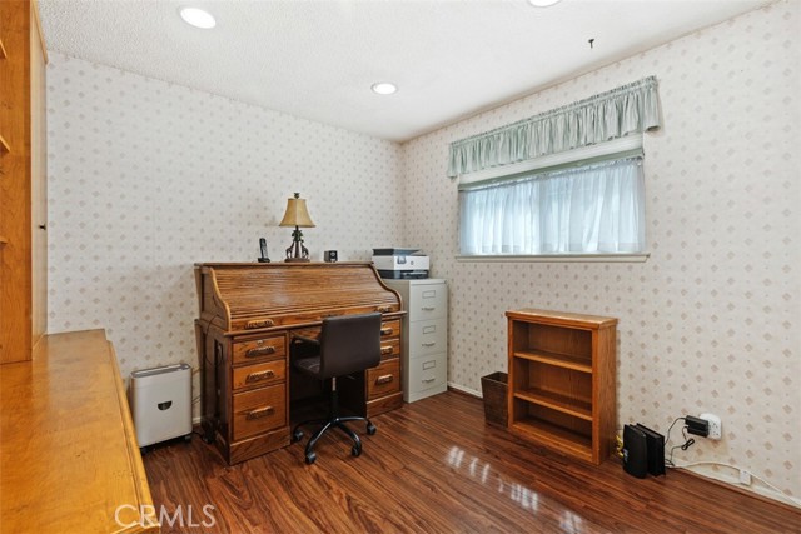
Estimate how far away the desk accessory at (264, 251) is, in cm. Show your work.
Edge pixels: (264, 237), (264, 262)
Actual size ≈ 19.2 cm
Apparent size = 262 − 237 = 25 px
Focal length ≈ 360 px
Depth = focal length × actual size / apparent size = 360 × 19.2 / 25 = 276.5 cm
